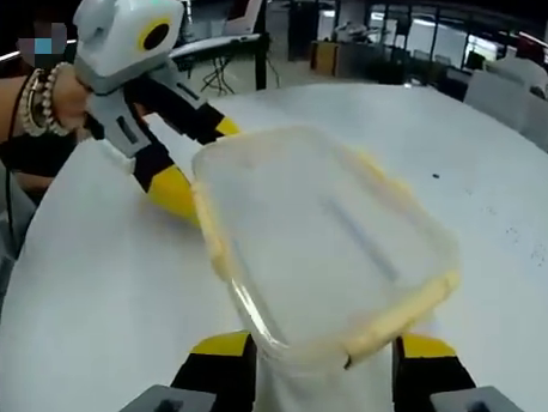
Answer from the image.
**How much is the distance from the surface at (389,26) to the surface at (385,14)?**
about 299 millimetres

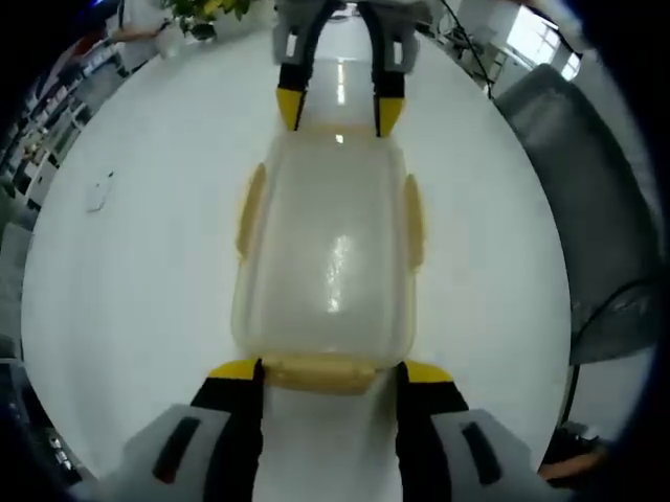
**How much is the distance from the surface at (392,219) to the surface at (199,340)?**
about 154 millimetres

